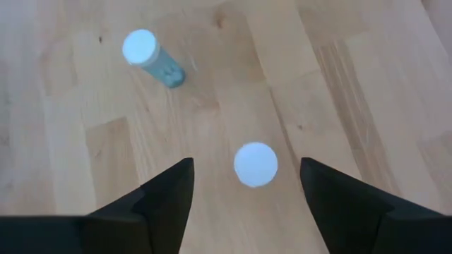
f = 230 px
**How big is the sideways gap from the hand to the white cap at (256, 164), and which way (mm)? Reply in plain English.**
The horizontal offset in the image from the tool tip to the white cap at (256, 164) is 6mm right.

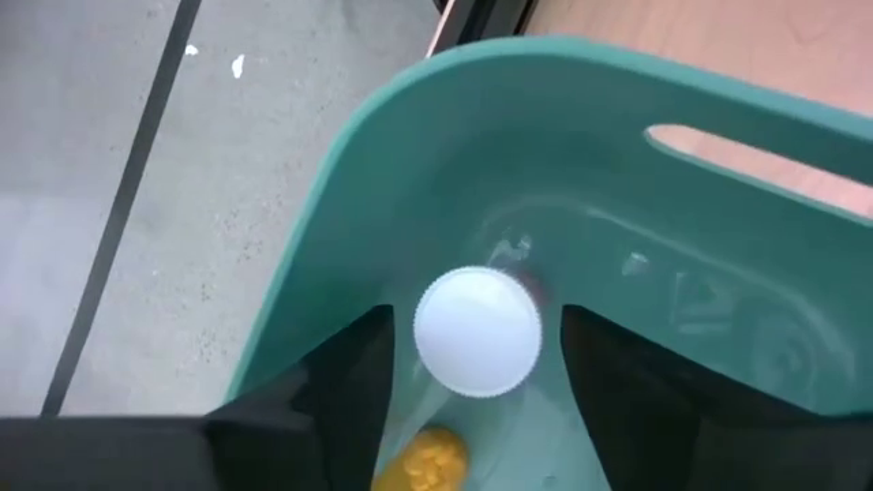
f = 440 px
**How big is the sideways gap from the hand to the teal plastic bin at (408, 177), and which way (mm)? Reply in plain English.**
The horizontal offset in the image from the tool tip to the teal plastic bin at (408, 177) is 17mm left.

